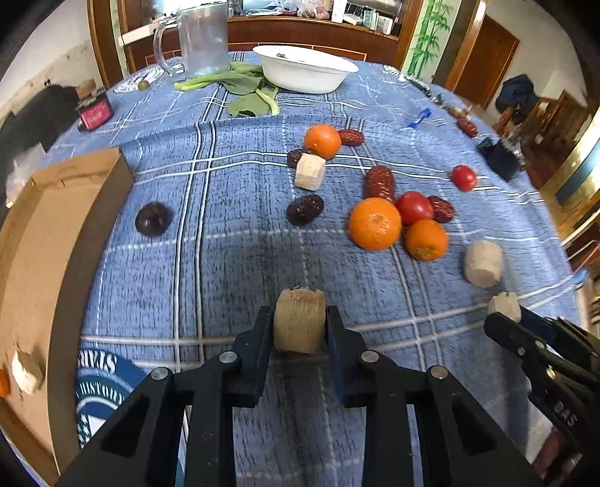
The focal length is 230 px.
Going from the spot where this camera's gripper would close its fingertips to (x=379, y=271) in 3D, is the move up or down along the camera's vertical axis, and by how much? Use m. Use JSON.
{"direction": "up", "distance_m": 0.022}

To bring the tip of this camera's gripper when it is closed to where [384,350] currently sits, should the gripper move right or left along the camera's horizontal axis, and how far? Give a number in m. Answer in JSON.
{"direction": "right", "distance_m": 0.053}

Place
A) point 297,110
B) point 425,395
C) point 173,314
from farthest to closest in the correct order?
point 297,110 → point 173,314 → point 425,395

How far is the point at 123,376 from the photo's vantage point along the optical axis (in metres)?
0.099

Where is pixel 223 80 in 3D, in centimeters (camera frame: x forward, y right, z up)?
(25.9, -11.2, 25.6)

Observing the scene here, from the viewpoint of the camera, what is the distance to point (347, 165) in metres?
0.201

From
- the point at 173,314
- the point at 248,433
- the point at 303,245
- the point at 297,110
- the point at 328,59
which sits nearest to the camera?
the point at 248,433

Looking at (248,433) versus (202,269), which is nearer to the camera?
(248,433)

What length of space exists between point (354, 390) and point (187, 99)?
1.207 ft

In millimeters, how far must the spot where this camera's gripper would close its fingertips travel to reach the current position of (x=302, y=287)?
18

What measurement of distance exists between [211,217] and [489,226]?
27.9 cm

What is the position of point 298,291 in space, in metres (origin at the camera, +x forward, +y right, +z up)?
(0.112, 0.000, -0.019)

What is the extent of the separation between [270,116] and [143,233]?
161 millimetres

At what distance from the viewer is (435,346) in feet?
0.426

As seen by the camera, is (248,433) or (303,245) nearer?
(248,433)

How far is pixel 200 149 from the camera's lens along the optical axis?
195mm

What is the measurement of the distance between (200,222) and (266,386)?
12.0 centimetres

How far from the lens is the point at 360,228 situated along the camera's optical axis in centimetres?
14.5

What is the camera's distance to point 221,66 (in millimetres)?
266

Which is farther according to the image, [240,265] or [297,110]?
[297,110]

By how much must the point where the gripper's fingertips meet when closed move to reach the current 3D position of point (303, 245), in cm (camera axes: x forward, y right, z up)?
(2.5, 0.3, 3.9)

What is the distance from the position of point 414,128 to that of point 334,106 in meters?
0.116

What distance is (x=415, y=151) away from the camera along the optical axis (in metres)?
0.233

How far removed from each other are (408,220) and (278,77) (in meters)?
0.247

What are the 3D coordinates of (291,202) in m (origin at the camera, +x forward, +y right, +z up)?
(0.158, -0.005, 0.035)

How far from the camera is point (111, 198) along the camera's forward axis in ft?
0.449

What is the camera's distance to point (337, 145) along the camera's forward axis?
185 millimetres
